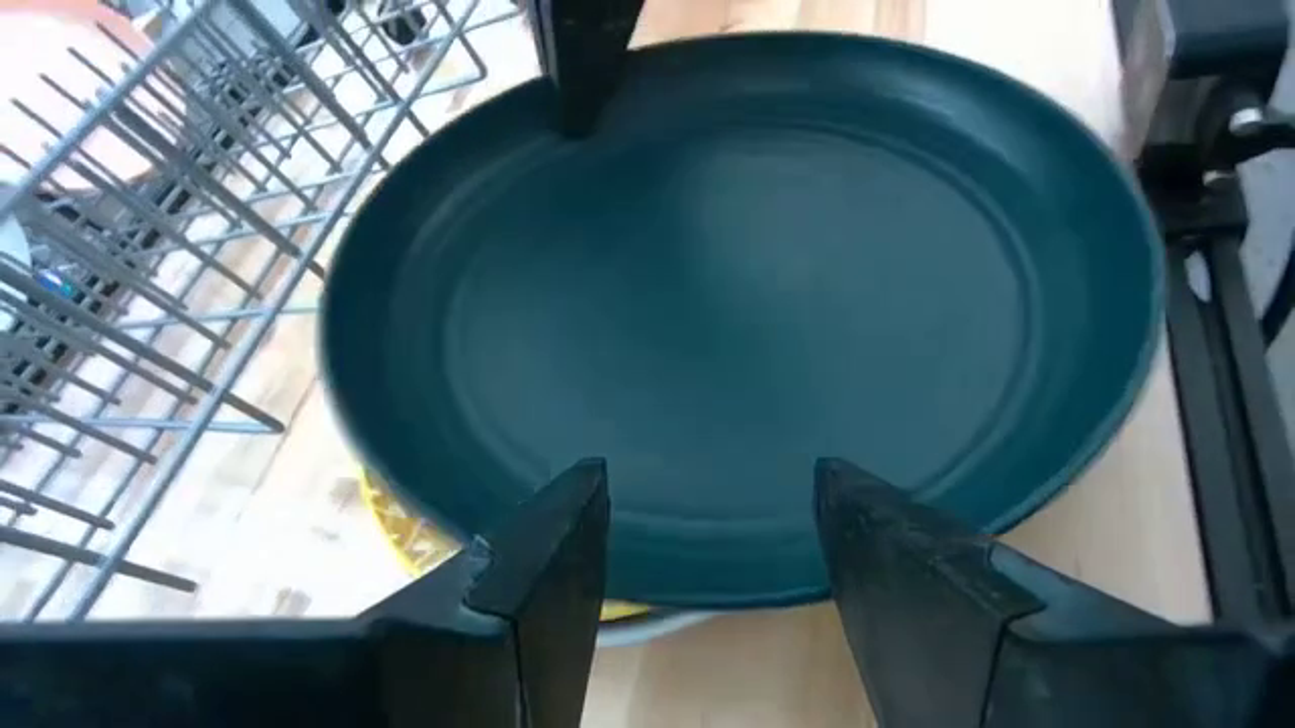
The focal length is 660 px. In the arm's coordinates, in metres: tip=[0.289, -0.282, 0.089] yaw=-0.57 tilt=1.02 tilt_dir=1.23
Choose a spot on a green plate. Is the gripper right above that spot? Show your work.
Green plate: at (771, 282)
Spot straight below the gripper: (767, 565)
Error right in the image: about 0.008 m
Error up in the image: about 0.092 m
Image right, in the arm's axes = (cos(yaw), sin(yaw)) = (cos(-0.57), sin(-0.57)) = (0.842, -0.540)
Image up, in the arm's axes = (-sin(yaw), cos(yaw)) = (0.540, 0.842)
Move = error right * image right + error up * image up = 0.008 * (0.842, -0.540) + 0.092 * (0.540, 0.842) = (0.056, 0.073) m
Goal = tip + move = (0.289, -0.282) + (0.056, 0.073) = (0.345, -0.209) m
Length of the move = sqrt(0.056^2 + 0.073^2) = 0.092 m
Lined up (within 0.02 m)? 0.092 >= 0.02, so no
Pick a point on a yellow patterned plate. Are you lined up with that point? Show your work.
Yellow patterned plate: at (411, 544)
Spot straight below the gripper: (767, 565)
Error right in the image: about -0.120 m
Error up in the image: about 0.030 m
Image right, in the arm's axes = (cos(yaw), sin(yaw)) = (cos(-0.57), sin(-0.57)) = (0.842, -0.540)
Image up, in the arm's axes = (-sin(yaw), cos(yaw)) = (0.540, 0.842)
Move = error right * image right + error up * image up = -0.120 * (0.842, -0.540) + 0.030 * (0.540, 0.842) = (-0.085, 0.090) m
Goal = tip + move = (0.289, -0.282) + (-0.085, 0.090) = (0.204, -0.192) m
Length of the move = sqrt((-0.085)^2 + 0.090^2) = 0.124 m
Lined up (within 0.02 m)? 0.124 >= 0.02, so no
